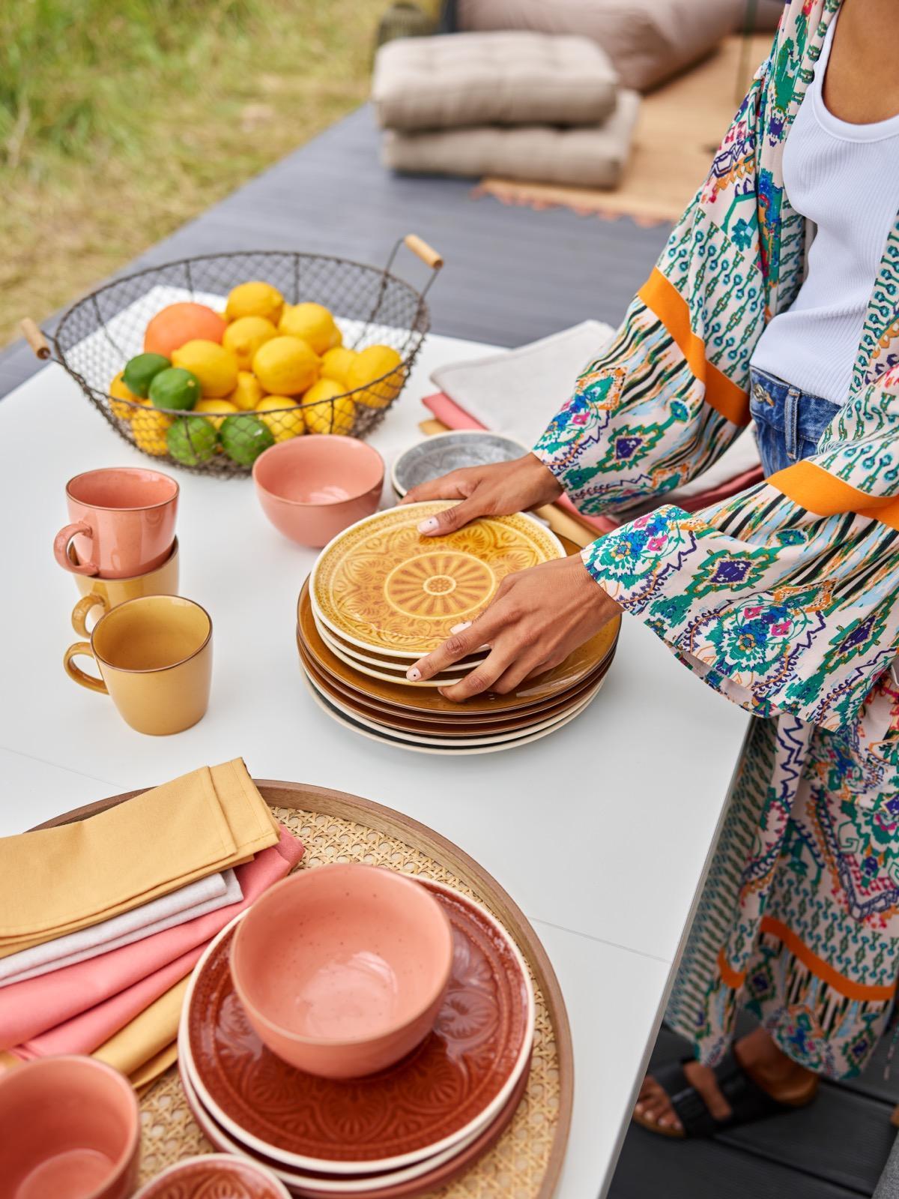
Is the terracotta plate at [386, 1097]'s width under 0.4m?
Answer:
Yes.
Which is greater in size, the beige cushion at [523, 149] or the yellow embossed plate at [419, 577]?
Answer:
The beige cushion is the larger one.
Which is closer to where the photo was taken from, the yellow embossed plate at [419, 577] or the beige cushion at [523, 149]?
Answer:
The nearer one is the yellow embossed plate.
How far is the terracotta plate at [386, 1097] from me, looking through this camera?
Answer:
Maybe 1.04m.
